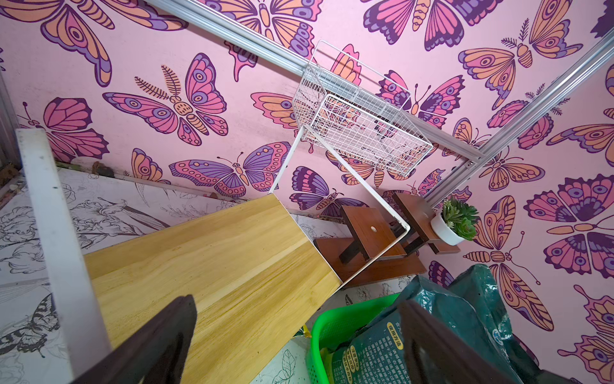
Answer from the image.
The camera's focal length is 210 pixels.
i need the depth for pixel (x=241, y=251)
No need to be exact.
I'd estimate 31 cm.
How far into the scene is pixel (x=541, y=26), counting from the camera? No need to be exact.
It's roughly 49 cm from the lens.
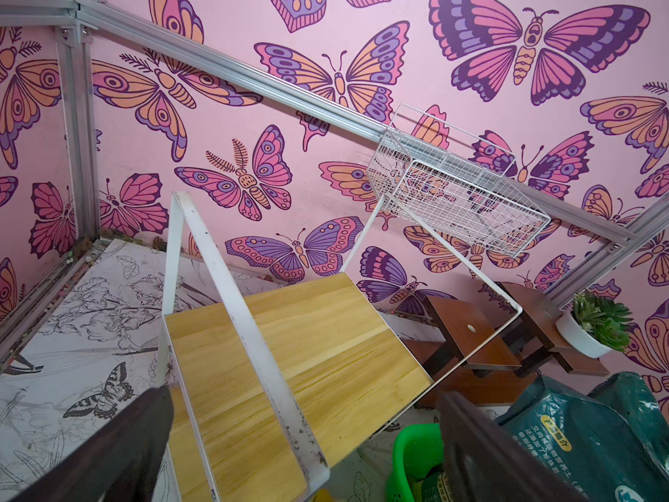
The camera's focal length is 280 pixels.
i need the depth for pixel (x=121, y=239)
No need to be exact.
I'd estimate 58 cm.
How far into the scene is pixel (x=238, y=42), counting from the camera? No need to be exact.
It's roughly 42 cm from the lens.
